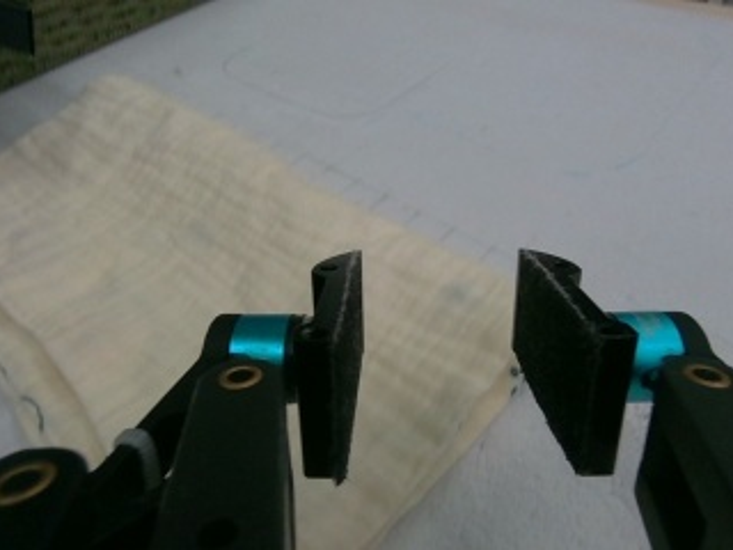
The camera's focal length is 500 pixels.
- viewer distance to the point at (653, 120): 248mm
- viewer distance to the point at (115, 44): 402mm
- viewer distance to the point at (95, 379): 187mm
